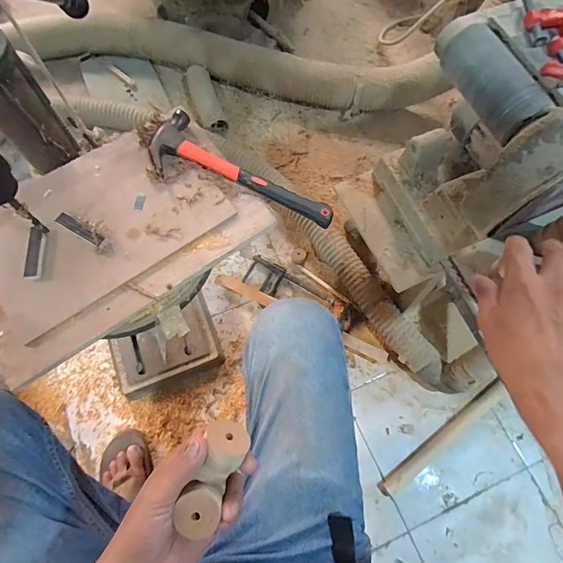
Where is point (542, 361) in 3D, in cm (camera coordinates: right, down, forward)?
(19.6, 6.0, 29.0)

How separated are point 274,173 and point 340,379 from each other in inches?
28.71

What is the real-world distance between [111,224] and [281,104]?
2.805 ft

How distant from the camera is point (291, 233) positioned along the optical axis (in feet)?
3.417

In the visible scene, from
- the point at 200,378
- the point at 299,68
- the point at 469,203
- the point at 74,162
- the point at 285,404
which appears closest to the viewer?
the point at 285,404

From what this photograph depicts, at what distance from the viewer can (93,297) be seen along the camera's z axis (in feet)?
1.543

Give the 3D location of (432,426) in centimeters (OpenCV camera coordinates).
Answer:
(33.6, 32.3, 86.2)

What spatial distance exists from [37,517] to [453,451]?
77.2 cm

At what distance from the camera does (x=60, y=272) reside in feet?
1.588

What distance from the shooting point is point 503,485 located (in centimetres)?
82.7

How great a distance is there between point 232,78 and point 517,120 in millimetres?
920

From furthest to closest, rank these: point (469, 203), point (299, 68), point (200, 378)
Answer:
point (299, 68) → point (200, 378) → point (469, 203)

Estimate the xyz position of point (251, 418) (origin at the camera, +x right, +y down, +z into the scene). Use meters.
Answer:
(-0.036, 0.166, 0.471)

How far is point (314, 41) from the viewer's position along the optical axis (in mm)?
1265

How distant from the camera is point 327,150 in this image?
1.130 m

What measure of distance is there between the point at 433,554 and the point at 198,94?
4.171 feet

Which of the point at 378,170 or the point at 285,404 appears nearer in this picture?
the point at 285,404

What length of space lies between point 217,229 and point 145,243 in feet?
0.308

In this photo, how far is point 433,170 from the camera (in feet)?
2.421

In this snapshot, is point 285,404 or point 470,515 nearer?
point 285,404

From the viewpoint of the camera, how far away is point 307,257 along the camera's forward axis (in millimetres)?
1001

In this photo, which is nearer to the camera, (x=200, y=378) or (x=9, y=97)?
(x=9, y=97)

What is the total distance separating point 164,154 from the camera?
1.765ft
